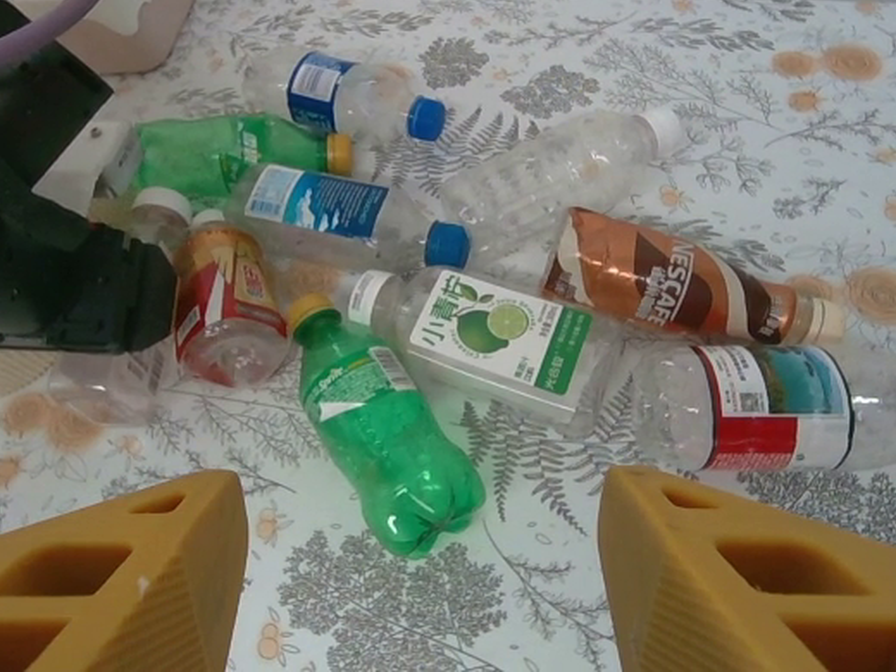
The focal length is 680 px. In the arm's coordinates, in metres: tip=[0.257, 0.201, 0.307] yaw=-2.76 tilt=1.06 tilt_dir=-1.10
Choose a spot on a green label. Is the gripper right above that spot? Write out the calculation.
Green label: pixel (369, 374)
Where the gripper would land: (521, 652)
Error right in the picture: about -0.066 m
Error up in the picture: about 0.126 m
Picture right, in the arm's axes = (cos(yaw), sin(yaw)) = (cos(-2.76), sin(-2.76)) = (-0.928, -0.372)
Picture up, in the arm's axes = (-sin(yaw), cos(yaw)) = (0.372, -0.928)
Move = error right * picture right + error up * picture up = -0.066 * (-0.928, -0.372) + 0.126 * (0.372, -0.928) = (0.108, -0.092) m
Goal = tip + move = (0.257, 0.201) + (0.108, -0.092) = (0.365, 0.109) m
Distance to move = sqrt(0.108^2 + (-0.092)^2) = 0.142 m
Lined up (within 0.02 m)? 0.142 >= 0.02, so no
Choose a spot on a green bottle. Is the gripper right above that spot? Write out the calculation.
Green bottle: pixel (419, 486)
Where the gripper would land: (521, 652)
Error right in the picture: about -0.043 m
Error up in the picture: about 0.071 m
Picture right, in the arm's axes = (cos(yaw), sin(yaw)) = (cos(-2.76), sin(-2.76)) = (-0.928, -0.372)
Picture up, in the arm's axes = (-sin(yaw), cos(yaw)) = (0.372, -0.928)
Move = error right * picture right + error up * picture up = -0.043 * (-0.928, -0.372) + 0.071 * (0.372, -0.928) = (0.066, -0.050) m
Goal = tip + move = (0.257, 0.201) + (0.066, -0.050) = (0.323, 0.151) m
Distance to move = sqrt(0.066^2 + (-0.050)^2) = 0.083 m
Lined up (within 0.02 m)? 0.083 >= 0.02, so no
